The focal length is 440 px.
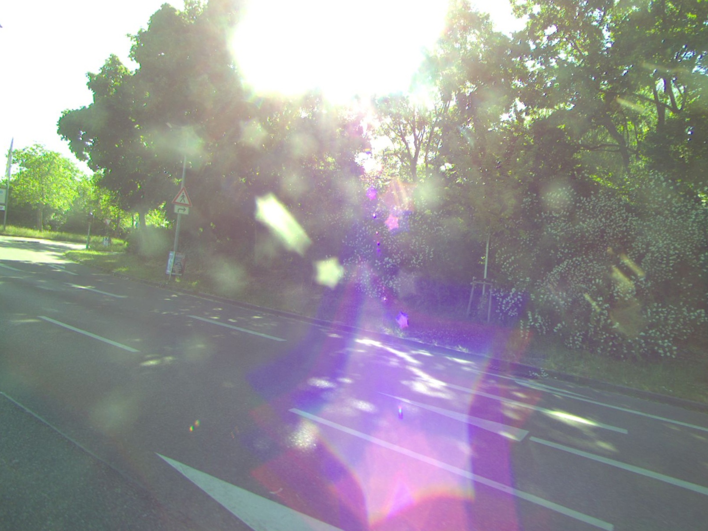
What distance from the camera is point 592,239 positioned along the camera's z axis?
12.9 meters

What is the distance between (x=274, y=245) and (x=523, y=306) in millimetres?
12705

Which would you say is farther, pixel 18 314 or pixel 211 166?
pixel 211 166

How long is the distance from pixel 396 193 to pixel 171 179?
36.3 feet

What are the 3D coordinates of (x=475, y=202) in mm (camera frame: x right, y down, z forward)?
(3687, -1837, 13055)

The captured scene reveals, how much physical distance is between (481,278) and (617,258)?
454 centimetres

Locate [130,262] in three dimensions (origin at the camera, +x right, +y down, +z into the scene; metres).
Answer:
(-12.03, -0.12, 24.39)

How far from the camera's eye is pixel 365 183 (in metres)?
20.9

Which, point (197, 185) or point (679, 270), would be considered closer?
point (679, 270)

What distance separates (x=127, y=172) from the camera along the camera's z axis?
23.9m

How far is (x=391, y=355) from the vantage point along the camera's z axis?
8783mm

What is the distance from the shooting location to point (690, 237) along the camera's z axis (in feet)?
36.1

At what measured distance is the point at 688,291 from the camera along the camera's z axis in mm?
11233

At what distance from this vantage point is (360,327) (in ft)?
38.2

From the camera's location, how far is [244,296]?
15.6m

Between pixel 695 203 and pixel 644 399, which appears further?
pixel 695 203

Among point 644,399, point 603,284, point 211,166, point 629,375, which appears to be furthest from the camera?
point 211,166

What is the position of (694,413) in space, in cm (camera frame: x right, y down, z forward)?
(586, 244, 711)

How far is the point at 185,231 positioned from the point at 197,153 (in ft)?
20.5

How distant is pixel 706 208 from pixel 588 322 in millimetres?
4308

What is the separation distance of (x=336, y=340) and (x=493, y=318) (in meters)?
5.72

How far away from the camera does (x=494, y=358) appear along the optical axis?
941 cm

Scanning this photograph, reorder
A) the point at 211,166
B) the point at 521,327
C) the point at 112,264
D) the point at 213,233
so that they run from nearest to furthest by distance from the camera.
the point at 521,327, the point at 211,166, the point at 112,264, the point at 213,233
